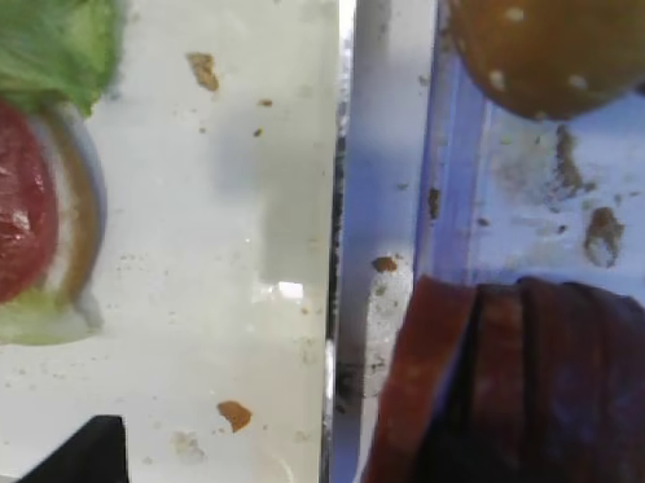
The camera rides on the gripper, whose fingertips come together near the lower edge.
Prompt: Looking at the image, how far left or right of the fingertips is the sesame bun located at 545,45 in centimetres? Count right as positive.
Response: 3.6

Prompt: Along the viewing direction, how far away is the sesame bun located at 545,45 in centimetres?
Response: 8.5

